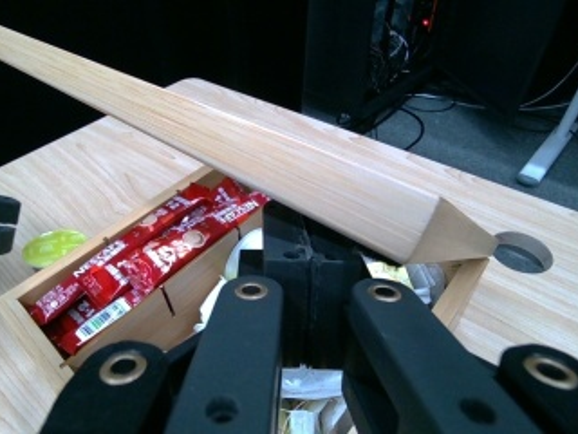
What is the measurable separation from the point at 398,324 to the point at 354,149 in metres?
0.436

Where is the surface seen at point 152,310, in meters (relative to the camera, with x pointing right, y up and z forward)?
(-0.089, -0.061, 0.250)

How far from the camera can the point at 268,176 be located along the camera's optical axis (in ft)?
0.295

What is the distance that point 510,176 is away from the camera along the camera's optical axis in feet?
4.790

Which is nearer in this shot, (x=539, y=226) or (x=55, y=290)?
(x=55, y=290)

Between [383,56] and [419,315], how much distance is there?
1747mm

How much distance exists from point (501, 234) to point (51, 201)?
475 millimetres

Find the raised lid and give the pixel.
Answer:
(242, 154)

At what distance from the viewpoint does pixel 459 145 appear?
63.40 inches

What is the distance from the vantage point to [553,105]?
1.733 m

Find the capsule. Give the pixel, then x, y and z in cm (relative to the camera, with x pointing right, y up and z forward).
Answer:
(51,246), at (-20.4, -2.6, 32.4)

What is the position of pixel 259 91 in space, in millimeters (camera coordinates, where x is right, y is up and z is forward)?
(-109, 452, 1410)

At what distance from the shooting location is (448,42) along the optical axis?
1.785 metres

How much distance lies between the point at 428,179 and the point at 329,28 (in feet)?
4.030

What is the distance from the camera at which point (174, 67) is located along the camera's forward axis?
1.151 m

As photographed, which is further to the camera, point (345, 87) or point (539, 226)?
point (345, 87)

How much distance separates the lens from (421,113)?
1.810 m

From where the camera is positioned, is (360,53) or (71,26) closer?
(71,26)

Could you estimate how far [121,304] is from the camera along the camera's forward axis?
238 millimetres
